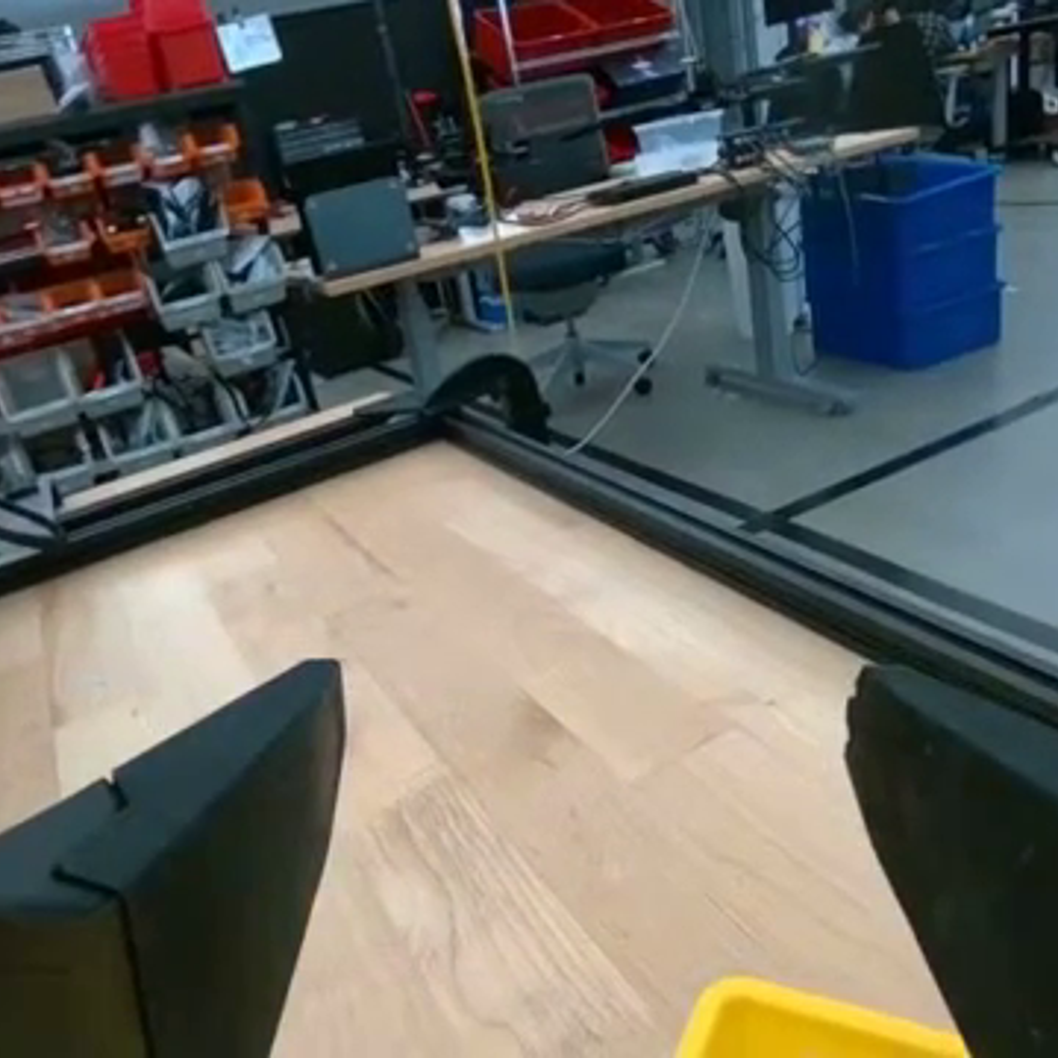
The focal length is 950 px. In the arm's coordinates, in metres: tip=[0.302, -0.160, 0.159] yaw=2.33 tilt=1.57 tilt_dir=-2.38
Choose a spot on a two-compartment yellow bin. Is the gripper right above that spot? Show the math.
Two-compartment yellow bin: pixel (759, 1018)
Where the gripper would land: below the picture
Error right in the picture ≈ 0.020 m
Error up in the picture ≈ 0.042 m
Picture right, in the arm's axes = (cos(yaw), sin(yaw)) = (cos(2.33), sin(2.33)) = (-0.688, 0.725)
Picture up, in the arm's axes = (-sin(yaw), cos(yaw)) = (-0.725, -0.688)
Move = error right × picture right + error up × picture up = 0.020 × (-0.688, 0.725) + 0.042 × (-0.725, -0.688) = (-0.044, -0.014) m
New position = tip + move = (0.302, -0.160) + (-0.044, -0.014) = (0.258, -0.174) m
Length of the move = √((-0.044)² + (-0.014)²) = 0.046 m
Lined up (within 0.02 m)? 0.046 ≥ 0.02, so no
